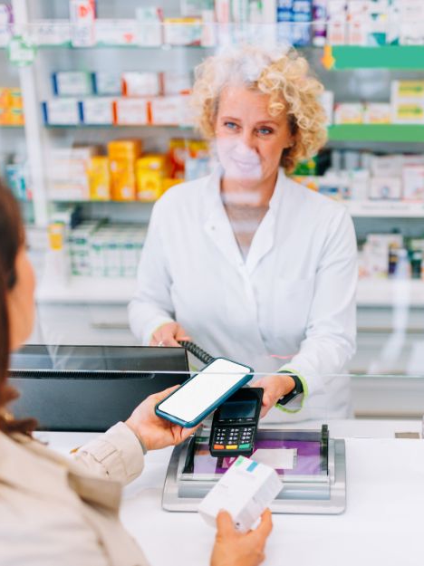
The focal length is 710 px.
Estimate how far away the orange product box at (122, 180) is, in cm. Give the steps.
Edges: (121, 159), (123, 201)
Real size: about 19.0 cm
Size in pixels = sqrt((123 - 121)^2 + (201 - 159)^2) = 42 px
Depth = focal length * real size / size in pixels = 710 * 19.0 / 42 = 321.2 cm
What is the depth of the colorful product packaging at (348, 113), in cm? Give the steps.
Edges: (333, 113), (364, 113)
Real size: about 14.7 cm
Size in pixels = 364 - 333 = 31 px
Depth = focal length * real size / size in pixels = 710 * 14.7 / 31 = 336.7 cm
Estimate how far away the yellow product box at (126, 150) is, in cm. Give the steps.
Edges: (106, 149), (141, 149)
Real size: about 16.1 cm
Size in pixels = 141 - 106 = 35 px
Depth = focal length * real size / size in pixels = 710 * 16.1 / 35 = 326.6 cm
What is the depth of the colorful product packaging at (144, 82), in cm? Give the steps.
Edges: (121, 84), (161, 84)
Real size: about 18.7 cm
Size in pixels = 161 - 121 = 40 px
Depth = focal length * real size / size in pixels = 710 * 18.7 / 40 = 331.9 cm
